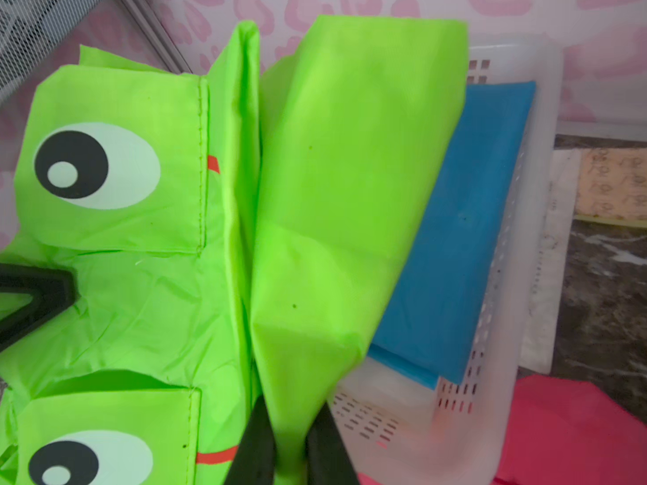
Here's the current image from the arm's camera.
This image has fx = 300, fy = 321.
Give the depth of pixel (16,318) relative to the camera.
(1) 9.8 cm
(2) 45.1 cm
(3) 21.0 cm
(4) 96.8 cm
(1)
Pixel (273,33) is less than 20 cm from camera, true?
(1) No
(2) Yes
(1)
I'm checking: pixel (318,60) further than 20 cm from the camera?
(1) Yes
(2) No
(2)
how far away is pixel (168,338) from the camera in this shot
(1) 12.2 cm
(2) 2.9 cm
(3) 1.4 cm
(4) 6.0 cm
(1)
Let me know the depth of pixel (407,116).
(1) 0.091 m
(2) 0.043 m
(1)
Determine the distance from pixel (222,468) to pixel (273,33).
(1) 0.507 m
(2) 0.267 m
(1)
